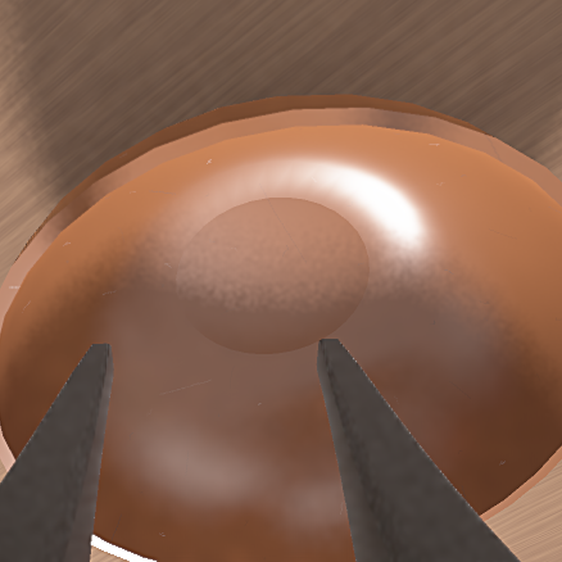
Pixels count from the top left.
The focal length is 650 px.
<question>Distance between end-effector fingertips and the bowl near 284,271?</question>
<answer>approx. 5.2 centimetres</answer>
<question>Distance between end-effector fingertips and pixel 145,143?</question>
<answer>approx. 4.5 centimetres</answer>
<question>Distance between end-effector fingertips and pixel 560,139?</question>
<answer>approx. 10.6 centimetres</answer>
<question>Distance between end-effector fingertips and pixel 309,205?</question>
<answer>approx. 5.3 centimetres</answer>
